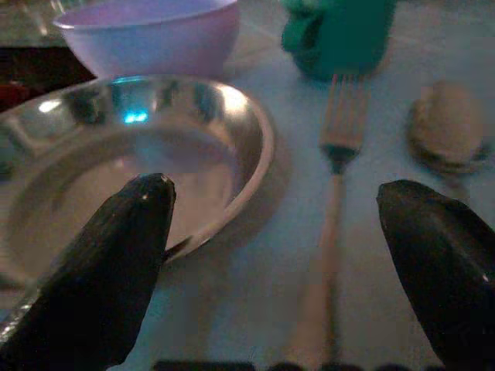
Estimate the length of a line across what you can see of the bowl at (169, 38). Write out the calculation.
Actual size ≈ 12.4 cm
Opposite edges: (65, 39), (236, 38)
Apparent size = √((236 − 65)² + (39 − 38)²) = 171 px
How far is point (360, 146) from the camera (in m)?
0.17
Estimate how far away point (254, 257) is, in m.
0.12
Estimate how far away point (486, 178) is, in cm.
14.1
